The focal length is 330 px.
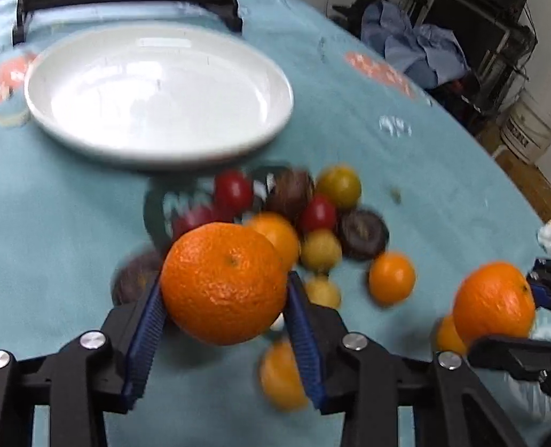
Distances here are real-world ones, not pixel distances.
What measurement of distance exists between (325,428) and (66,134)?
245 mm

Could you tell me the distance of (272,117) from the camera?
28.7 cm

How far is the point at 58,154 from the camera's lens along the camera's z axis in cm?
20.6

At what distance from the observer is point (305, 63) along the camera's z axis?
1.415ft

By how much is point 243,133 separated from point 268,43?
270mm

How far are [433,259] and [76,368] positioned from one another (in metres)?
0.28

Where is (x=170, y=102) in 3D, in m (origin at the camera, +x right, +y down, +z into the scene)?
(-0.097, -0.113, 0.281)

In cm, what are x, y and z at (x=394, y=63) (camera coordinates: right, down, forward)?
(44.2, -54.8, 101.4)

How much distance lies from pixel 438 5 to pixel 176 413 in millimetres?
1780

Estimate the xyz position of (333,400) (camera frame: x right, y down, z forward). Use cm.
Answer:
(1.5, 4.3, 7.0)

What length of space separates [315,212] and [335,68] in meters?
0.32

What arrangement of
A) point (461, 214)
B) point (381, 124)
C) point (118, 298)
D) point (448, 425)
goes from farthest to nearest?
point (381, 124)
point (461, 214)
point (118, 298)
point (448, 425)

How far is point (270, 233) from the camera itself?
0.623 feet

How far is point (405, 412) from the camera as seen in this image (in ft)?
0.58

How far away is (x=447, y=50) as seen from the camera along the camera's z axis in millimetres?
1085

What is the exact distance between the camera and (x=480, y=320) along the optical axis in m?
0.11

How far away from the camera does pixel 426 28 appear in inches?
45.36

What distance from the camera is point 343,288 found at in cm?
22.4

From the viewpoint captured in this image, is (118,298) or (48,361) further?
(118,298)

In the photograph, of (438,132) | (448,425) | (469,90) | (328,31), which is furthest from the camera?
(469,90)

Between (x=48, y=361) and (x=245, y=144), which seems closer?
(x=48, y=361)

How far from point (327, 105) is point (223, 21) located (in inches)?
10.64
